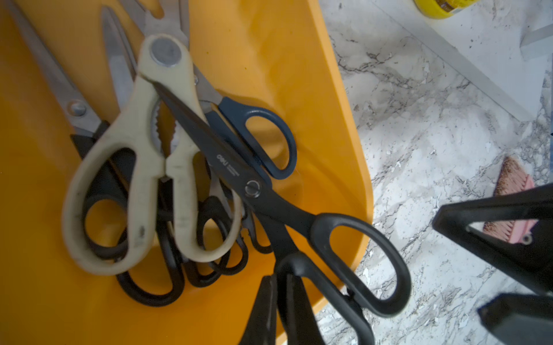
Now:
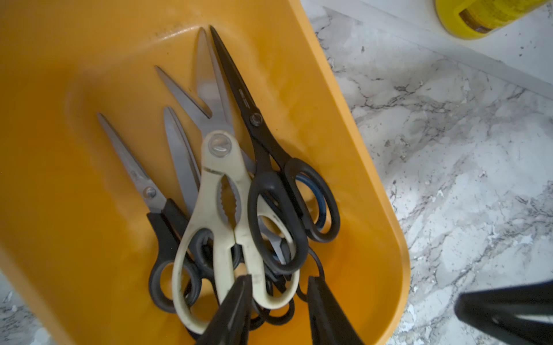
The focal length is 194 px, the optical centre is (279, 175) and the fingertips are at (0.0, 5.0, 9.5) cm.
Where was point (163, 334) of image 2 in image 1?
[80, 288]
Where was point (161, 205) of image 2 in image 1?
[93, 127]
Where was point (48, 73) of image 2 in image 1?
out of view
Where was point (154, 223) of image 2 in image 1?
[81, 147]
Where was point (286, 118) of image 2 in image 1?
[258, 54]
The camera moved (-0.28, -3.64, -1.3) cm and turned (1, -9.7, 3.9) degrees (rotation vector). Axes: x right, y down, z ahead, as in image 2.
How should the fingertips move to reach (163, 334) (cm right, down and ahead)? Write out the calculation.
In image 1: (80, 288)
Lens distortion: small
Corrected for the turn = (80, 288) rotated by (-1, 9.7, -3.9) degrees = (143, 288)
Parallax in y = 288 - 334 = -46 px
Pixels from centre = 288 - 175 = 113 px
Depth = (focal length * move down - pixels from centre * move ahead) / parallax = (194 * (-3.64) - 113 * (-1.3)) / (-46) = (-706.16 - (-146.9)) / (-46) = -559.26 / (-46) = 12.2 cm
Right of the camera ≈ -7.3 cm
Down from the camera ≈ 9.4 cm
From the fingertips = (right, down, depth) - fingertips = (-7.3, 9.4, 12.2) - (0.0, 5.0, 9.5) = (-7.3, 4.4, 2.7) cm
Between the fingers? no
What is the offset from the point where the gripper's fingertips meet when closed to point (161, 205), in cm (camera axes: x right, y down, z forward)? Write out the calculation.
In image 1: (93, 127)
Lens distortion: small
Corrected for the turn = (93, 127) rotated by (-1, 9.7, -3.9) degrees = (146, 147)
Parallax in y = 147 - 205 = -58 px
Pixels from centre = 147 - 175 = -28 px
Depth = (focal length * move down - pixels from centre * move ahead) / parallax = (194 * (-3.64) - (-28) * (-1.3)) / (-58) = (-706.16 - 36.4) / (-58) = -742.56 / (-58) = 12.8 cm
Right of the camera ≈ -7.8 cm
Down from the camera ≈ 1.8 cm
From the fingertips = (right, down, depth) - fingertips = (-7.8, 1.8, 12.8) - (0.0, 5.0, 9.5) = (-7.8, -3.2, 3.3) cm
Between the fingers? no
